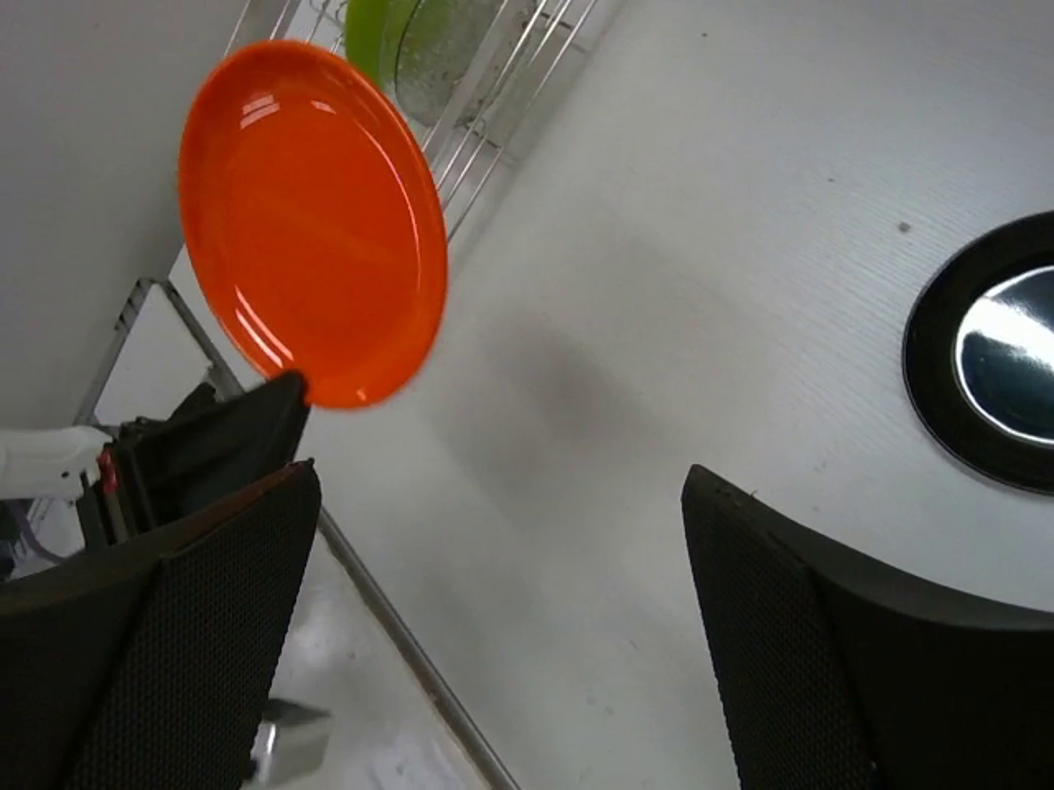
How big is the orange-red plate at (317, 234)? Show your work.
Real span ≈ 15.3 cm
Edge pixels: (268, 43), (358, 406)
Span in pixels = √((358 − 268)² + (406 − 43)²) = 374 px
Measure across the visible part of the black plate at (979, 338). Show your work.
Real span ≈ 12.7 cm
Edge pixels: (979, 239), (979, 471)
Span in pixels = 471 − 239 = 232 px
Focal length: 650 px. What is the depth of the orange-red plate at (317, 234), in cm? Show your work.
Depth = focal length × real span / span in pixels = 650 × 15.3 / 374 = 26.6 cm
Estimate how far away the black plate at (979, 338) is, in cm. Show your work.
Depth = focal length × real span / span in pixels = 650 × 12.7 / 232 = 35.6 cm
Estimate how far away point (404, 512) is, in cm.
58.9
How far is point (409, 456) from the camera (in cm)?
59.1
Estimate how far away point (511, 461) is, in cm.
53.0
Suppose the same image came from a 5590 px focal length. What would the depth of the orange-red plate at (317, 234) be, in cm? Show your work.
Depth = focal length × real span / span in pixels = 5590 × 15.3 / 374 = 228.7 cm
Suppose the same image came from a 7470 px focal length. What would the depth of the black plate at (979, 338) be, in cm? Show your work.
Depth = focal length × real span / span in pixels = 7470 × 12.7 / 232 = 408.9 cm
